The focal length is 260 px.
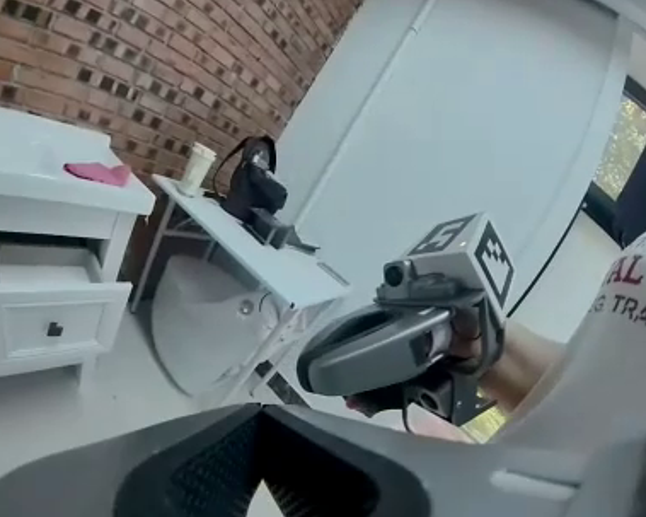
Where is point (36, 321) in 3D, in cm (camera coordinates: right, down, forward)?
(-59.7, 13.0, 32.3)

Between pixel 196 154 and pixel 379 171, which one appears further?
pixel 379 171

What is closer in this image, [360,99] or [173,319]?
[173,319]

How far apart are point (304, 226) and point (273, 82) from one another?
0.911 metres

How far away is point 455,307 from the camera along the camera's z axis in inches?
6.55

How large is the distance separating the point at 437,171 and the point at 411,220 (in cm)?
31.1

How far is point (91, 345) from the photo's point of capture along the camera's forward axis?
462 millimetres

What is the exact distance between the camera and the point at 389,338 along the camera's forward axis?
141 mm

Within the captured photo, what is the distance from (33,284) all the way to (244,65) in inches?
55.69

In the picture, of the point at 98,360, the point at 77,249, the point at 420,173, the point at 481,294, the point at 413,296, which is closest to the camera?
the point at 481,294

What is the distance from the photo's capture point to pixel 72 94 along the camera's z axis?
0.594 metres

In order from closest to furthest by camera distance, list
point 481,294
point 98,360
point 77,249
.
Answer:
point 481,294
point 77,249
point 98,360

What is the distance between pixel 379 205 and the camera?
141.6 centimetres

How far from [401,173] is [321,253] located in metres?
0.624

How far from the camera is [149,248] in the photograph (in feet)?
3.885

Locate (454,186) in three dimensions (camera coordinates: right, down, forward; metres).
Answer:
(0.696, -0.373, 1.330)

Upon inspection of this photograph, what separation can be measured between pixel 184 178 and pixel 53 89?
646mm

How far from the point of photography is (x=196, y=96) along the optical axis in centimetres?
105.8

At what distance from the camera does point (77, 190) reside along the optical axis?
0.386 metres

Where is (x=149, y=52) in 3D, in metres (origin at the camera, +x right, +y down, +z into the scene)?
(-0.665, -0.901, 0.759)

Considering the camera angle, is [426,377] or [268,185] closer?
[426,377]

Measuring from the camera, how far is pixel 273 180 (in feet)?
3.584

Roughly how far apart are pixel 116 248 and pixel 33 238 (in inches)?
9.33
